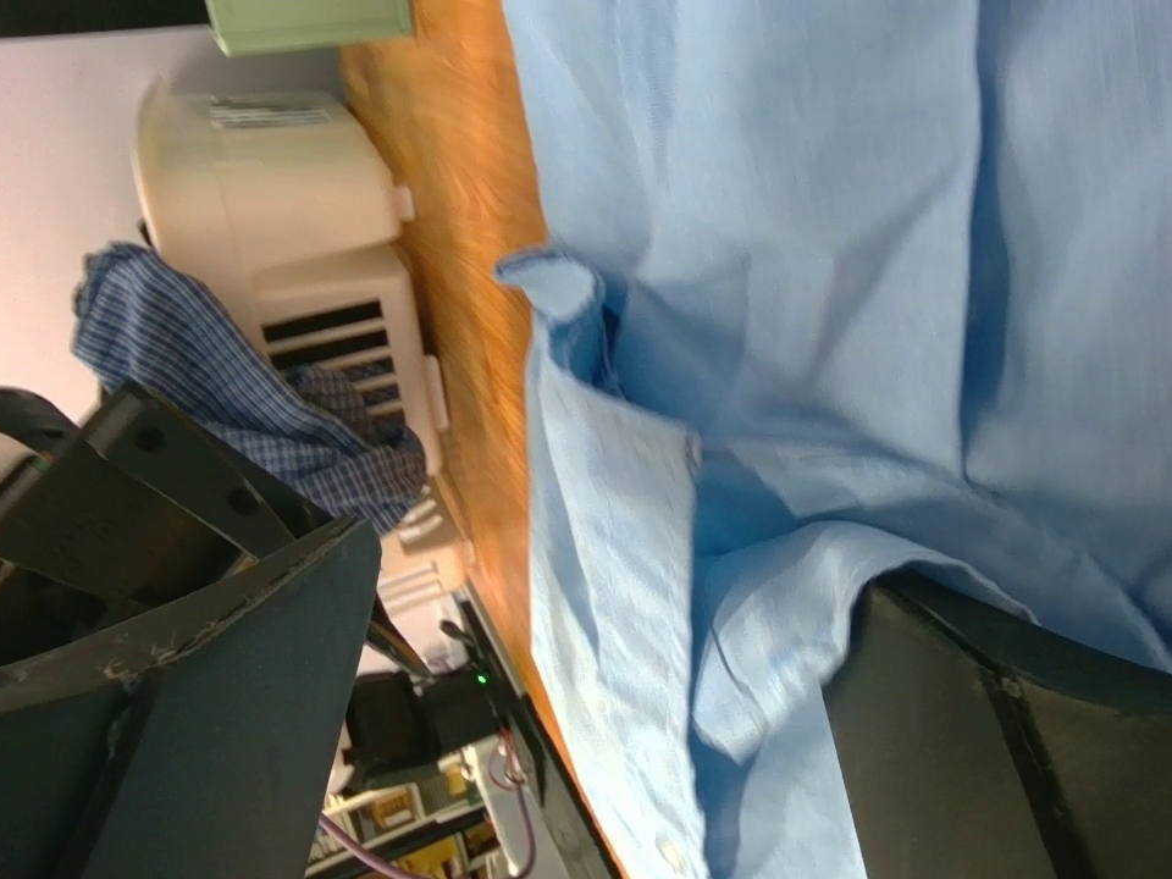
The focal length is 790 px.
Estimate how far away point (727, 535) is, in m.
0.144
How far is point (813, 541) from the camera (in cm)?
12.9
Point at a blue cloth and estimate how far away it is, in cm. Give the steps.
Position in the image: (160, 340)
Edge pixels: (78, 290), (420, 491)
Span in the image = sqrt((420 - 78)^2 + (491 - 290)^2) = 397 px
Physical span: about 21.9 cm
Depth = focal length * physical span / span in the image = 790 * 21.9 / 397 = 43.6 cm
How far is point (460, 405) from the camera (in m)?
0.542
